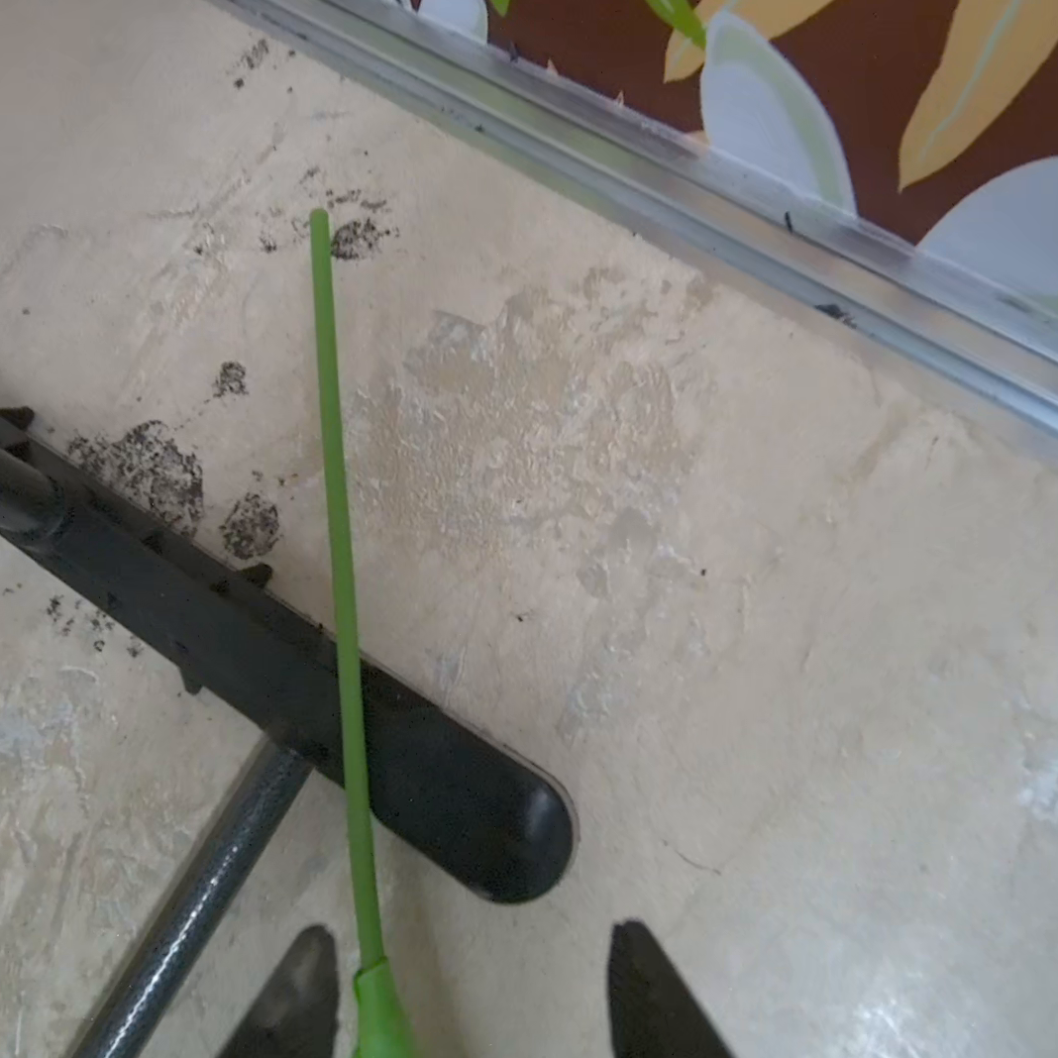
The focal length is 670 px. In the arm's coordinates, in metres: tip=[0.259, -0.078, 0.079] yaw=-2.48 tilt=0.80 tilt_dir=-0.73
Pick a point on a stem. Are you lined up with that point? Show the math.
Stem: at (322, 221)
Going straight down, the gripper lands at: (522, 904)
Error right in the picture: about -0.063 m
Error up in the picture: about 0.195 m
Picture right, in the arm's axes = (cos(yaw), sin(yaw)) = (cos(-2.48), sin(-2.48)) = (-0.789, -0.614)
Picture up, in the arm's axes = (-sin(yaw), cos(yaw)) = (0.614, -0.789)
Move = error right * picture right + error up * picture up = -0.063 * (-0.789, -0.614) + 0.195 * (0.614, -0.789) = (0.169, -0.115) m
Target = tip + move = (0.259, -0.078) + (0.169, -0.115) = (0.428, -0.193) m
Length of the move = sqrt(0.169^2 + (-0.115)^2) = 0.204 m
Lined up (within 0.02 m)? 0.204 >= 0.02, so no
